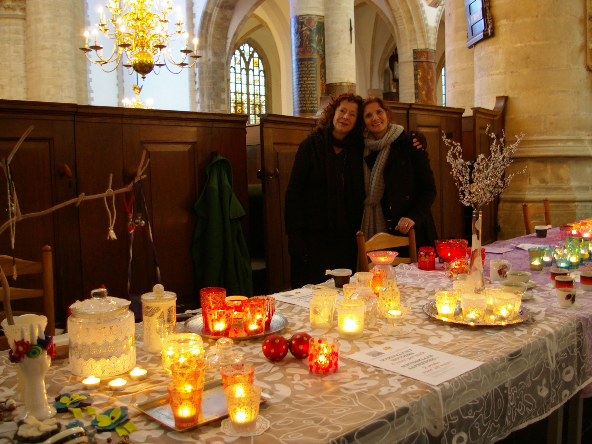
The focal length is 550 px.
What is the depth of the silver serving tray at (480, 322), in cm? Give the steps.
Endpoints: (422, 310), (533, 316)
Actual span ≈ 32.1 cm
Span in pixels = sqrt((533 - 422)^2 + (316 - 310)^2) = 111 px
Distance = focal length * actual span / span in pixels = 550 * 32.1 / 111 = 159.1 cm
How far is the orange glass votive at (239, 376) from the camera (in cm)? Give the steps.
Endpoints: (220, 372), (254, 372)
Actual span ≈ 6.3 cm
Span in pixels = 254 - 220 = 34 px
Distance = focal length * actual span / span in pixels = 550 * 6.3 / 34 = 101.9 cm
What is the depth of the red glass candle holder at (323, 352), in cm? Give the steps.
Endpoints: (323, 335), (323, 374)
Actual span ≈ 9.0 cm
Span in pixels = 374 - 335 = 39 px
Distance = focal length * actual span / span in pixels = 550 * 9.0 / 39 = 126.9 cm
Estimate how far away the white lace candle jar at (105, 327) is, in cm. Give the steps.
Endpoints: (101, 288), (101, 378)
Actual span ≈ 20.7 cm
Span in pixels = 378 - 288 = 90 px
Distance = focal length * actual span / span in pixels = 550 * 20.7 / 90 = 126.5 cm
